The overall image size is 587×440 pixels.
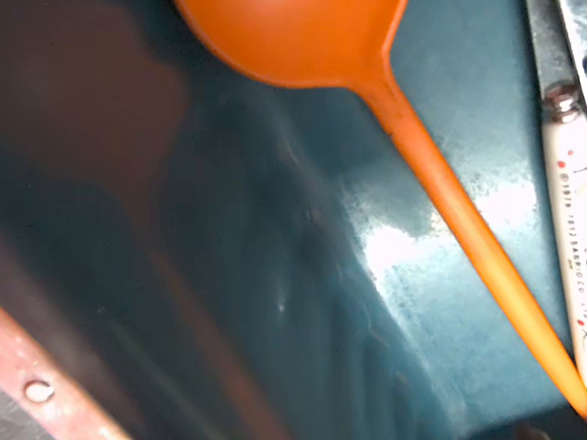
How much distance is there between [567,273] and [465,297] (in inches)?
1.04

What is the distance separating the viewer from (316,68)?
0.099 meters

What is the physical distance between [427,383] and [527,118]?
2.84 inches

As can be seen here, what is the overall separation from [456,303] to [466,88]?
5.3 cm

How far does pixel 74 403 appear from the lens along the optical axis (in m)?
0.135

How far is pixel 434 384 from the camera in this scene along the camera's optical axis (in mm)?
141

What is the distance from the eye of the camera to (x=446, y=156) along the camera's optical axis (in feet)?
0.374

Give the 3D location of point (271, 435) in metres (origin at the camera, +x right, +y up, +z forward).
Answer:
(-0.002, -0.027, 0.075)

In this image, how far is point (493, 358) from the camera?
13.8cm

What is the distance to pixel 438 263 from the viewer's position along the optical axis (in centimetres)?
12.5

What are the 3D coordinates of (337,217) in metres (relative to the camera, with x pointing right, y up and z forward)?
(0.011, 0.001, 0.120)

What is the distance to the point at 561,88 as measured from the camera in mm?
100

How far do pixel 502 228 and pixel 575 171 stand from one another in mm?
24

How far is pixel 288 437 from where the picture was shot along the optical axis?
79mm

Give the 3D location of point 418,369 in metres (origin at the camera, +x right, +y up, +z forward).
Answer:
(0.034, -0.037, 0.137)

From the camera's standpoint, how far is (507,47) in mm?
103
